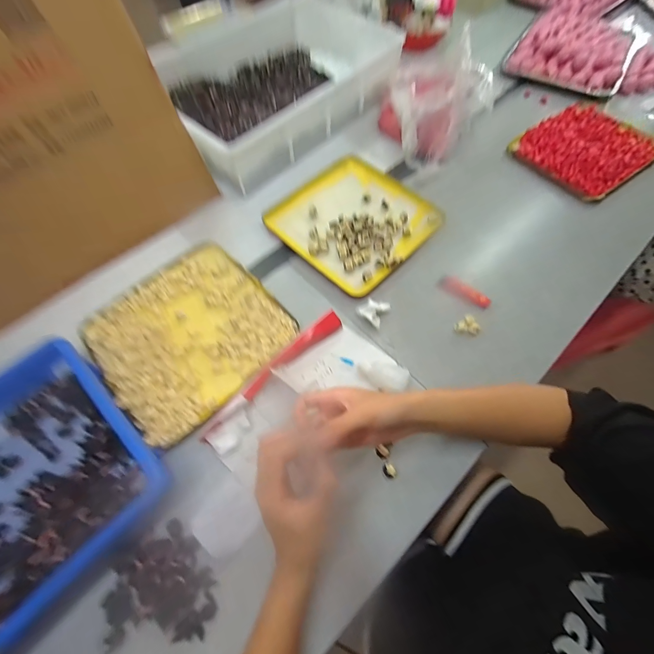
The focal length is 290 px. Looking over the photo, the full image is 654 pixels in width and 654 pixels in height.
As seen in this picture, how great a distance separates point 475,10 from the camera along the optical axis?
2.536 feet

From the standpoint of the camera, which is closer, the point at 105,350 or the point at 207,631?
the point at 207,631

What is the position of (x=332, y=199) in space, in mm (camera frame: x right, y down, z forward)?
(10, -240, 547)

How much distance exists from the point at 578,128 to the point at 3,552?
3.594 ft

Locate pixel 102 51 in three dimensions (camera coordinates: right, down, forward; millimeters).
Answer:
(-277, -340, 358)

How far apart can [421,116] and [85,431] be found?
27.61 inches

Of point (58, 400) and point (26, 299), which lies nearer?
point (58, 400)

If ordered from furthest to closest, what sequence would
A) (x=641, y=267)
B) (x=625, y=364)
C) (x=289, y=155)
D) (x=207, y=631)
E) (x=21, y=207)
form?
(x=625, y=364)
(x=641, y=267)
(x=289, y=155)
(x=21, y=207)
(x=207, y=631)

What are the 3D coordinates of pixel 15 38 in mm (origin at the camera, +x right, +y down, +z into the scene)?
(-332, -307, 310)

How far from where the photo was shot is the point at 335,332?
16.79 inches

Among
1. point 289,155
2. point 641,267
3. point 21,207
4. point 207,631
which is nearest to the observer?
point 207,631

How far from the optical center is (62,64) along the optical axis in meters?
0.342

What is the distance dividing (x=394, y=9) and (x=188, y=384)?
1.005 meters

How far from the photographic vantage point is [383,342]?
42.1 cm

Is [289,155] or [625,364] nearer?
[289,155]

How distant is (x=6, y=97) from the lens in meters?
0.325

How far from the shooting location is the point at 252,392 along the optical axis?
1.224ft

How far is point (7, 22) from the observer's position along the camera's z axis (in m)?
0.301

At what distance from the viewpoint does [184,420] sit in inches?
14.38

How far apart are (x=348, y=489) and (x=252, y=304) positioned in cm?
27.8

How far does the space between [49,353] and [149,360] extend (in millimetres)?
108

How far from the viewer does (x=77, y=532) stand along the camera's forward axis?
308mm

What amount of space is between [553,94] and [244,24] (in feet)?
2.389
